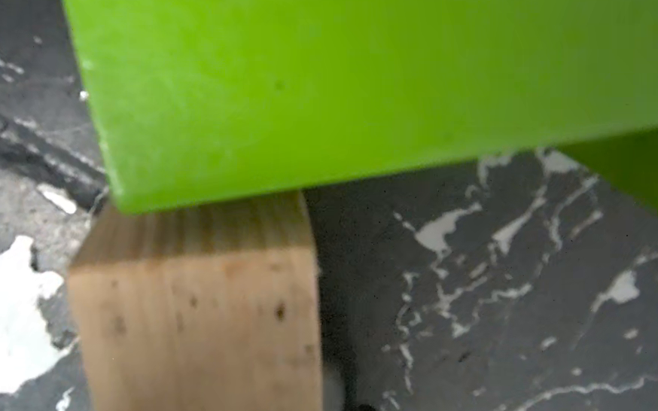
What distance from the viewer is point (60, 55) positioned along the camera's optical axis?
0.242 ft

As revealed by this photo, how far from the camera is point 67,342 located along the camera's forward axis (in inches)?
3.66

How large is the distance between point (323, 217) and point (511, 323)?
0.138 ft

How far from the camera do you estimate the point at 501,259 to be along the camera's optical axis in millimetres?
99

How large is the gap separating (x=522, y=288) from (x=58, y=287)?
0.086 metres

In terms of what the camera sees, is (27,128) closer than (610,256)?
Yes

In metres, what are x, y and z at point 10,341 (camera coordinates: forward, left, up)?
(0.091, 0.060, -0.024)

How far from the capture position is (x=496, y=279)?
10.1 centimetres

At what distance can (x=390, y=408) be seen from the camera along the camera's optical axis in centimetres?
10.9

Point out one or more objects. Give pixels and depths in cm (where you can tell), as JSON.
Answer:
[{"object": "green bar", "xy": [379, 1]}, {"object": "plain-wood bar", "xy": [209, 391], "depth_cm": 6.1}]

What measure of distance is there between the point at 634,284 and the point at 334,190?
2.33 inches

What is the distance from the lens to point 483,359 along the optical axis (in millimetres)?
107

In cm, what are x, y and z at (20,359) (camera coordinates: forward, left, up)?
(9.3, 5.9, -2.7)

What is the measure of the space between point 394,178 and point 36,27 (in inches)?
2.49

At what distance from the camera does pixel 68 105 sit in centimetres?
7.7

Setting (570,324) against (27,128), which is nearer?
(27,128)

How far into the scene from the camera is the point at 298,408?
0.064m
